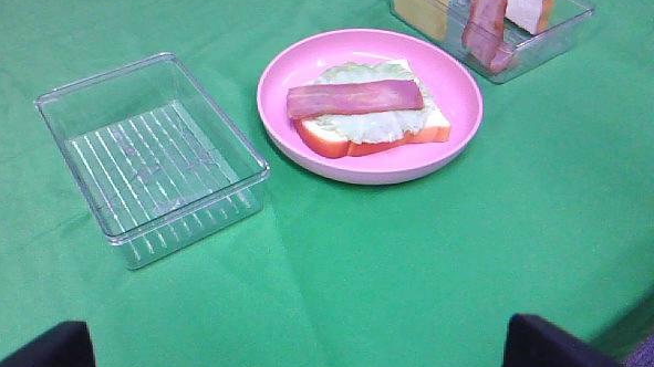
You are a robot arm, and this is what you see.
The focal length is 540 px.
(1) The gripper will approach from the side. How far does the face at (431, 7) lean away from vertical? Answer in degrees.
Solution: 7
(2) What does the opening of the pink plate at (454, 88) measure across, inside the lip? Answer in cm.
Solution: 19.5
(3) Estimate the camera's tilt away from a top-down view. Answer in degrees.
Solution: 43
